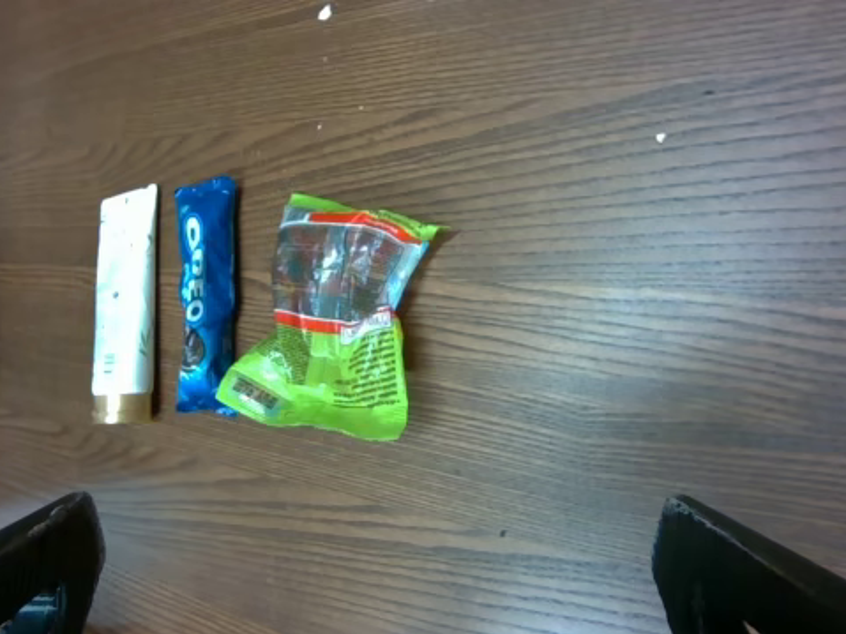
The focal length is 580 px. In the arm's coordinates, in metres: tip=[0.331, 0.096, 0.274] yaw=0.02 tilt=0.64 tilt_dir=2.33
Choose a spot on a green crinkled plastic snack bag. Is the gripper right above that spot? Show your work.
Green crinkled plastic snack bag: at (318, 378)
Where the gripper would land: (584, 384)
Offset right in the picture ≈ -0.165 m
Offset up in the picture ≈ -0.001 m
Picture right, in the arm's axes = (cos(yaw), sin(yaw)) = (cos(0.02), sin(0.02)) = (1.000, 0.020)
Picture up, in the arm's axes = (-sin(yaw), cos(yaw)) = (-0.020, 1.000)
Move = offset right × picture right + offset up × picture up = -0.165 × (1.000, 0.020) + (-0.001) × (-0.020, 1.000) = (-0.165, -0.004) m
New position = tip + move = (0.331, 0.096) + (-0.165, -0.004) = (0.166, 0.092) m
Distance to move = √((-0.165)² + (-0.004)²) = 0.165 m
Lined up (within 0.02 m)? 0.165 ≥ 0.02, so no
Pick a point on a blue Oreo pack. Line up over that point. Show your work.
Blue Oreo pack: at (205, 200)
Where the gripper would land: (584, 384)
Offset right in the picture ≈ -0.288 m
Offset up in the picture ≈ 0.137 m
Picture right, in the arm's axes = (cos(yaw), sin(yaw)) = (cos(0.02), sin(0.02)) = (1.000, 0.020)
Picture up, in the arm's axes = (-sin(yaw), cos(yaw)) = (-0.020, 1.000)
Move = offset right × picture right + offset up × picture up = -0.288 × (1.000, 0.020) + 0.137 × (-0.020, 1.000) = (-0.291, 0.131) m
New position = tip + move = (0.331, 0.096) + (-0.291, 0.131) = (0.040, 0.227) m
Distance to move = √((-0.291)² + 0.131²) = 0.319 m
Lined up already (within 0.02 m)? 0.319 ≥ 0.02, so no
